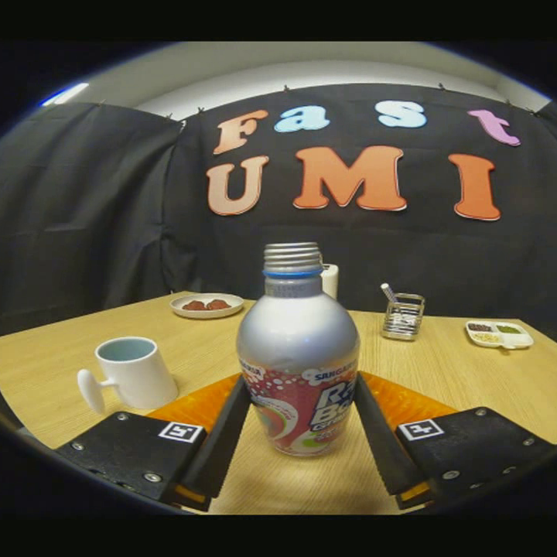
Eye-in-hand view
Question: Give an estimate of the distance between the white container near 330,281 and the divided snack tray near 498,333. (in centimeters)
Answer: 46.9 centimeters.

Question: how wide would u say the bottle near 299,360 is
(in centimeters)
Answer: 5.8 centimeters.

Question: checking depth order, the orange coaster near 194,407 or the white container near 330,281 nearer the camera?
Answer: The orange coaster.

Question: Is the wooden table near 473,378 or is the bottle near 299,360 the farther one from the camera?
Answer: The wooden table.

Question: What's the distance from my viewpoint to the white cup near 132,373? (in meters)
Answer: 0.227 meters.

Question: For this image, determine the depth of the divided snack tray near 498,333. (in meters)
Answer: 0.480 meters.

